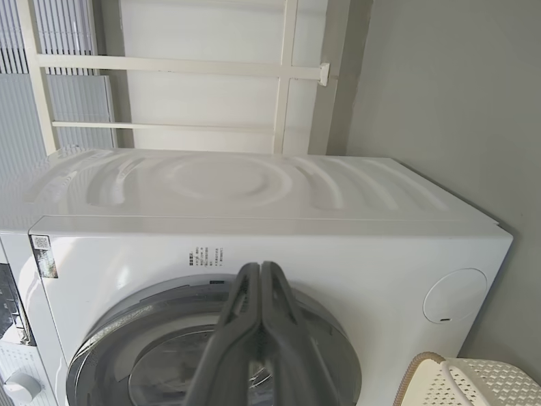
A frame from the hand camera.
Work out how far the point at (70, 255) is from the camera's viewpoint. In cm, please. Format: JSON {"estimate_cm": 38.1}
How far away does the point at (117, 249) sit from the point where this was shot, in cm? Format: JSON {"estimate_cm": 38.4}
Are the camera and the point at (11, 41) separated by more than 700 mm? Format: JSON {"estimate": true}
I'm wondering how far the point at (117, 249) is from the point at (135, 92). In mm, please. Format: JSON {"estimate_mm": 808}
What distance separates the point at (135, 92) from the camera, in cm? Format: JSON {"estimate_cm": 104.2}
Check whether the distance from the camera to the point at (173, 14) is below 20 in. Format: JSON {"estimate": false}
